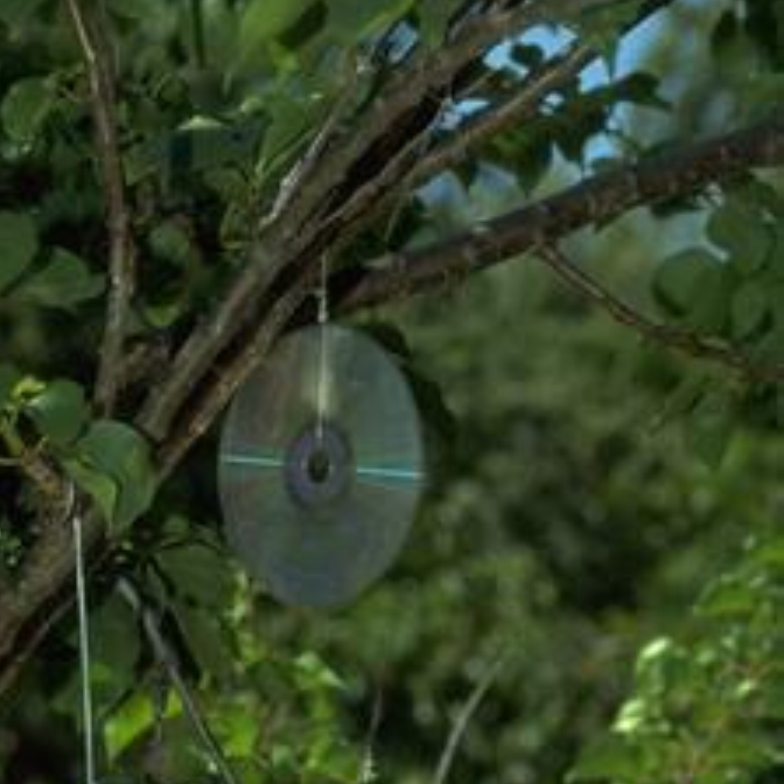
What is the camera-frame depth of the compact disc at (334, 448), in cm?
180.1
